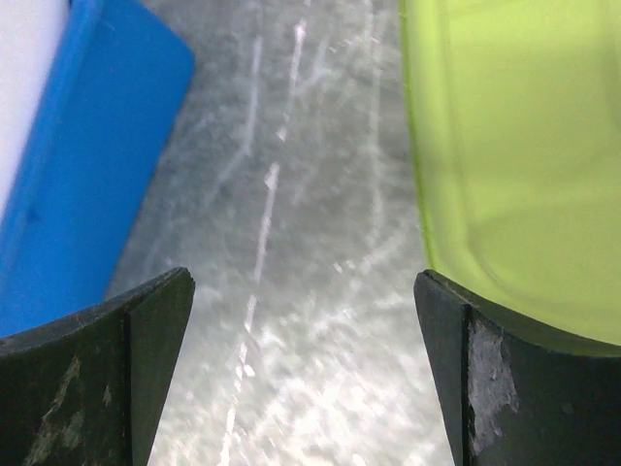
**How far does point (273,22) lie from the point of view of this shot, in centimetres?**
31.8 centimetres.

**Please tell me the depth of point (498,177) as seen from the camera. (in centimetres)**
24.4 centimetres.

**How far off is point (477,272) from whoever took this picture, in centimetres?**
24.8 centimetres.

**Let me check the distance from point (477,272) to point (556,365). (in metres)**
0.192 metres.

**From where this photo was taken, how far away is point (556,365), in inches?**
2.6 inches.

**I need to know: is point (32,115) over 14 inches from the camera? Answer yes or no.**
No.

